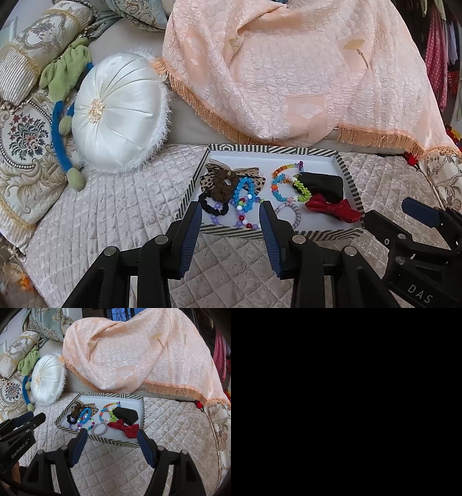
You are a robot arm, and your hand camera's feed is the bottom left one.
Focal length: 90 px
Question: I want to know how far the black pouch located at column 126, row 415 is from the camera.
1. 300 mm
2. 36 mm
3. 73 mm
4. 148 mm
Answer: 1. 300 mm

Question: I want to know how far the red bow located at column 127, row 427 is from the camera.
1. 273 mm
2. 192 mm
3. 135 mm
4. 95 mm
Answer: 1. 273 mm

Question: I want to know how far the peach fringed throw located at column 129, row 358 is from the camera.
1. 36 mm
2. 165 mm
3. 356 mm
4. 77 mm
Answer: 3. 356 mm

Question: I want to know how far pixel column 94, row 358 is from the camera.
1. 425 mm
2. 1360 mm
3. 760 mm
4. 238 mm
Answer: 1. 425 mm

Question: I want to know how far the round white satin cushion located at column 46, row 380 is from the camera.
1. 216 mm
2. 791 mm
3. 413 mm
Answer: 3. 413 mm

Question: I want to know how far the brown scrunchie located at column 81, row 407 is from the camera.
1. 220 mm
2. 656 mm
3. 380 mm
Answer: 3. 380 mm

